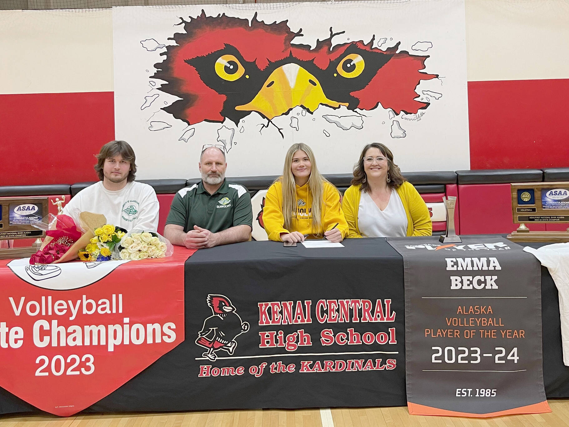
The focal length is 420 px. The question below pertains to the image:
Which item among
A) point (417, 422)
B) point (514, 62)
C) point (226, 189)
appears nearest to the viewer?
point (417, 422)

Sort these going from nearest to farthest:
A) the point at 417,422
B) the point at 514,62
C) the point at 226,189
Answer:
the point at 417,422, the point at 226,189, the point at 514,62

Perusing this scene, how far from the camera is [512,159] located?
4142mm

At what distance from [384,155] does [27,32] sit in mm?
3700

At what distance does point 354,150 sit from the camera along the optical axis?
13.6 feet

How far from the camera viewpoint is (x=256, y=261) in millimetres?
1873

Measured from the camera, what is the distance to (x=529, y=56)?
4.07 metres

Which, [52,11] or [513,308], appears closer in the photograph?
[513,308]

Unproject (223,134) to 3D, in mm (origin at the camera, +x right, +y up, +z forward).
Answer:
(-594, 773, 4141)

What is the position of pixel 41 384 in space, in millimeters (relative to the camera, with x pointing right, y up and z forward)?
(-1029, -724, 1812)

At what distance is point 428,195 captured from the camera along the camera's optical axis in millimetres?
3839

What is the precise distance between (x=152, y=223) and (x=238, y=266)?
103 cm

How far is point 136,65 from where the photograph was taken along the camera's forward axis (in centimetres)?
413

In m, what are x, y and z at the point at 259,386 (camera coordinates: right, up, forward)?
(-0.11, -0.75, 1.85)

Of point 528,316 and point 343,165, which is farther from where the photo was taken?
point 343,165

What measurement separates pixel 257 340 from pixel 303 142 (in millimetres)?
2735

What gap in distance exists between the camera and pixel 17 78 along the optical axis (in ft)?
13.6

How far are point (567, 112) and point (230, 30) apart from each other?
3.39 m

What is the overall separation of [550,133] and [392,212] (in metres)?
2.53

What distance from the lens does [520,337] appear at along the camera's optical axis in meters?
1.80

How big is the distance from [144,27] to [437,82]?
2898 mm

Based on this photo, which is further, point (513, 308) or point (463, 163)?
point (463, 163)

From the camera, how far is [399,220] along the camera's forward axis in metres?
2.64
